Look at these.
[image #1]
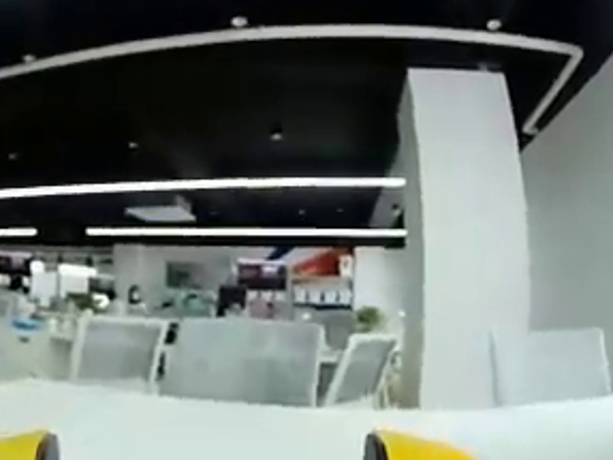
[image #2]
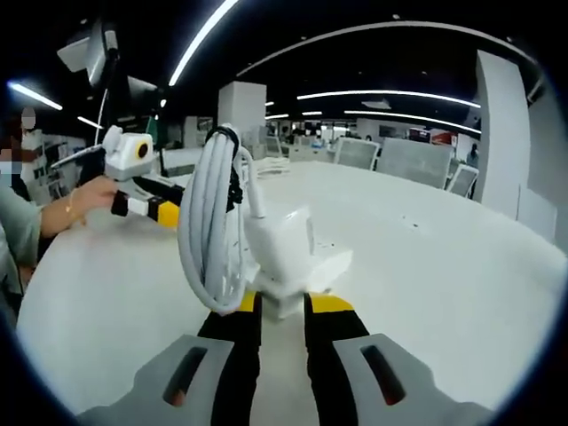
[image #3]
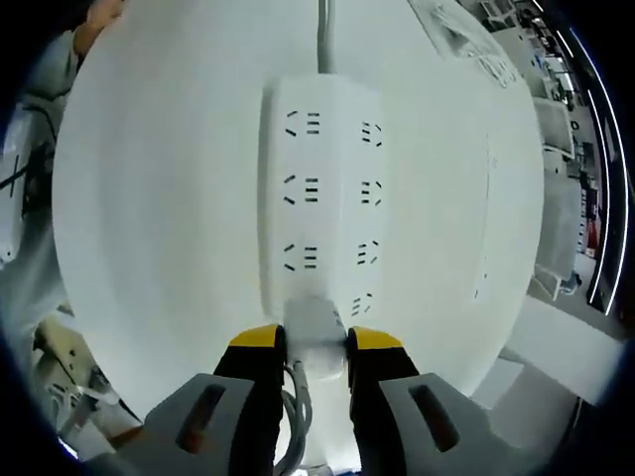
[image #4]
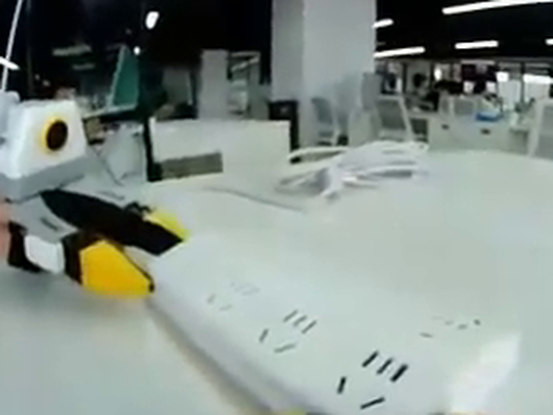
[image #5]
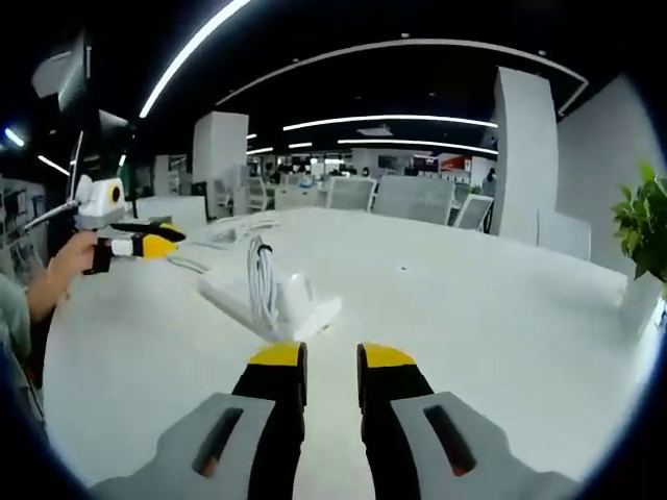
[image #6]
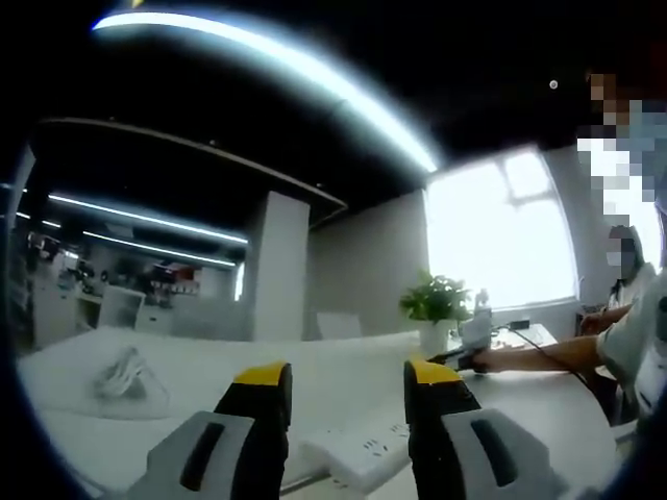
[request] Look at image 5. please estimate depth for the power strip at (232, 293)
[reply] 0.25 m from the camera.
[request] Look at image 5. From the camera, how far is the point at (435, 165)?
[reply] 4.29 m.
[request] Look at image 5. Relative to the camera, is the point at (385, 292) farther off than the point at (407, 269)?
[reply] No
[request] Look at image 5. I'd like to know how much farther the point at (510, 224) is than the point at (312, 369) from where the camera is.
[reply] The point at (510, 224) is 1.66 m farther back.
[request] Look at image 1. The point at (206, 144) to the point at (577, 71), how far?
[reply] 3.37 m or so.
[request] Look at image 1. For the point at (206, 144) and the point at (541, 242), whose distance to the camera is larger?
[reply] It's the point at (206, 144).
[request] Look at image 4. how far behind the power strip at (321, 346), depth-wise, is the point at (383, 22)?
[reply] It's 5.12 m farther away.
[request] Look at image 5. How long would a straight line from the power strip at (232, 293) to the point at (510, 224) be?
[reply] ~2.65 m
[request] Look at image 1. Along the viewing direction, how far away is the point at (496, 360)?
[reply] 1.16 m or so.
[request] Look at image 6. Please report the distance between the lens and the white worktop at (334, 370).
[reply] It's roughly 0.55 m from the lens.
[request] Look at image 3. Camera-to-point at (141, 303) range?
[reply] Its depth is about 0.13 m.
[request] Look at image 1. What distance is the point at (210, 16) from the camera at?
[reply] It's about 2.51 m away.
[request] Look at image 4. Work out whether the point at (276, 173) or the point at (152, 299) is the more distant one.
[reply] The point at (276, 173), by depth.
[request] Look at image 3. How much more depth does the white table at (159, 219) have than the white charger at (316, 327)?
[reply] Roughly 0.02 m.
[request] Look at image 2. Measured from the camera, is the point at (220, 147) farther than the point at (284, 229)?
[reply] No
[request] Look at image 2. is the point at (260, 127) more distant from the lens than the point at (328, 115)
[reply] No
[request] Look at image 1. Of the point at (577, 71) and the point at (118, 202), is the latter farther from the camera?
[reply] Yes
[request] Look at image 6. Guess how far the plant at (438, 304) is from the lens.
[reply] The plant at (438, 304) sits about 0.88 m away.
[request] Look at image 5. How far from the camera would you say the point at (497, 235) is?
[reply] It's roughly 2.00 m from the lens.
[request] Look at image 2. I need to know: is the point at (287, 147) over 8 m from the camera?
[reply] No
